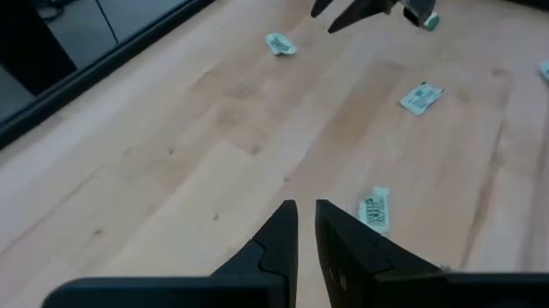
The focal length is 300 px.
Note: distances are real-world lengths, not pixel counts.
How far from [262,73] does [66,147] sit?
26.2cm

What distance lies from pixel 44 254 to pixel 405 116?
16.69 inches

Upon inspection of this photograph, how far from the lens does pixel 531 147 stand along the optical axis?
35.8 centimetres

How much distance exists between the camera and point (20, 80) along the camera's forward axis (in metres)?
1.383

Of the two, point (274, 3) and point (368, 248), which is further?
point (274, 3)

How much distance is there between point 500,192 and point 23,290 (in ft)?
1.573

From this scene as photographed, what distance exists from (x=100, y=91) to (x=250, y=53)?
0.215 m

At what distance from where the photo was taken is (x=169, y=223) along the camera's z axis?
29.7 cm

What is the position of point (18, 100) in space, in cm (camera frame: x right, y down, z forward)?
(-127.8, -27.0, 149.0)

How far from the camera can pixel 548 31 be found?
0.499 m

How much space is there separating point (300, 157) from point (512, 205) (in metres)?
0.232

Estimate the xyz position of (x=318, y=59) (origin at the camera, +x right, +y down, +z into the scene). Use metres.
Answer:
(0.066, -0.141, 0.447)

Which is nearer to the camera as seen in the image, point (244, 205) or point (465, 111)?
point (244, 205)

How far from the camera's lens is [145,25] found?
460mm

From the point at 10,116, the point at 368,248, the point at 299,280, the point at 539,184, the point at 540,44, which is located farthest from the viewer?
the point at 540,44

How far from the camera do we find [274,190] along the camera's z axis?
0.321 m

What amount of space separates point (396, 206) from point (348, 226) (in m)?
0.256

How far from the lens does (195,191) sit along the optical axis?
319 mm

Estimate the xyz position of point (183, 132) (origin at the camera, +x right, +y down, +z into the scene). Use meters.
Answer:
(-0.111, -0.026, 0.364)

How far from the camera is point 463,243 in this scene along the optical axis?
0.289 metres

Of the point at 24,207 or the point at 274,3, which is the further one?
the point at 274,3

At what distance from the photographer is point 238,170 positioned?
1.099 ft

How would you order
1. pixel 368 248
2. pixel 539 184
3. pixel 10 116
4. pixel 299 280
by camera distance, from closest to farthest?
pixel 368 248 < pixel 299 280 < pixel 539 184 < pixel 10 116
